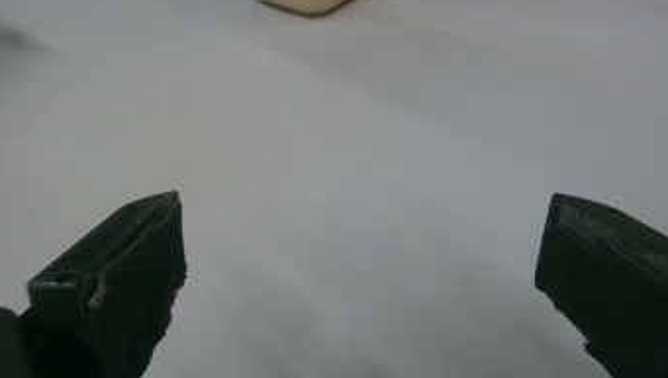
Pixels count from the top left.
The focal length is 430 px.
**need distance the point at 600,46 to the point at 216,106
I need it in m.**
Estimated: 0.235 m.

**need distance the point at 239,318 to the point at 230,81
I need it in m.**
Estimated: 0.163 m.

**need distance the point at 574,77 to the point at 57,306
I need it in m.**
Estimated: 0.267 m.

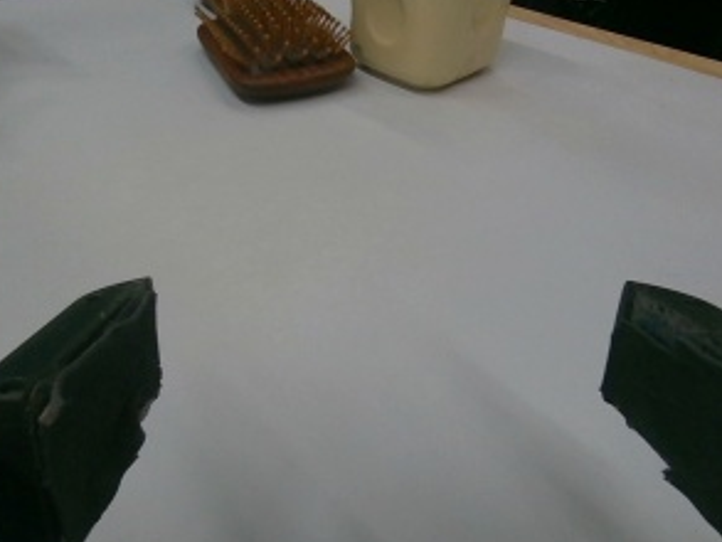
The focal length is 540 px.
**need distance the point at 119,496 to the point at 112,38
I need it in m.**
Estimated: 0.379 m.

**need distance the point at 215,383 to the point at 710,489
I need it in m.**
Estimated: 0.139 m.

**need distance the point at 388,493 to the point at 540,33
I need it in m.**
Estimated: 0.405 m.

